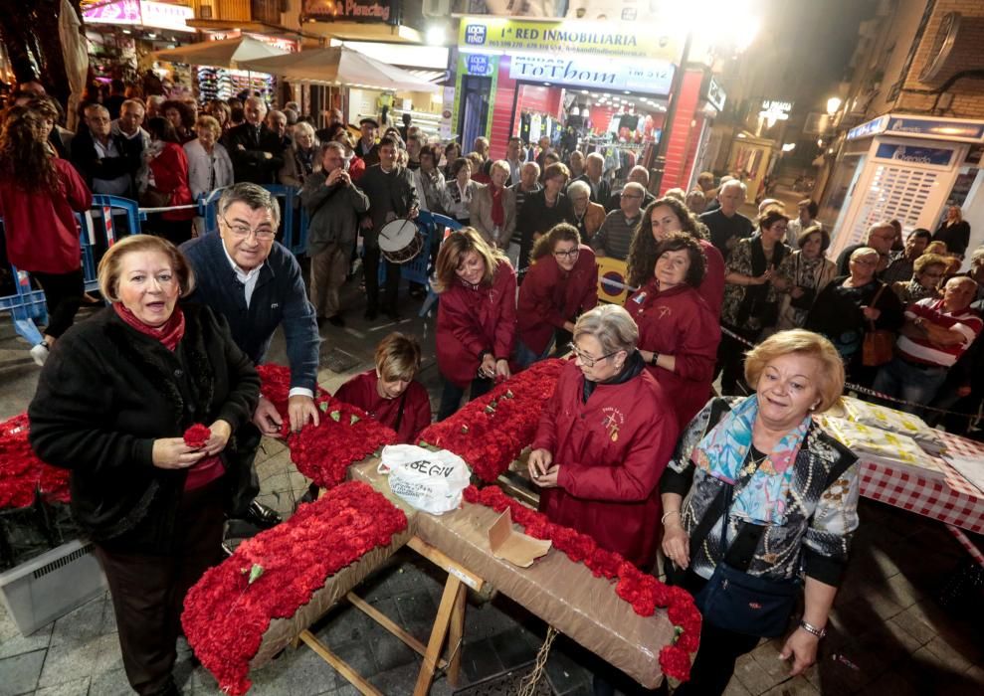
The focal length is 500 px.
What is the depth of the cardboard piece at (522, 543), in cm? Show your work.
Endpoints: (493, 522), (540, 558)
Real size ≈ 25.3 cm
Size in pixels = √((540 − 493)² + (558 − 522)²) = 59 px
Distance = focal length × real size ÷ size in pixels = 500 × 25.3 ÷ 59 = 214.4 cm
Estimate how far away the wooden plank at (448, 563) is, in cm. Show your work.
Endpoints: (409, 540), (488, 591)
Real size ≈ 42.5 cm
Size in pixels = √((488 − 409)² + (591 − 540)²) = 94 px
Distance = focal length × real size ÷ size in pixels = 500 × 42.5 ÷ 94 = 226.1 cm
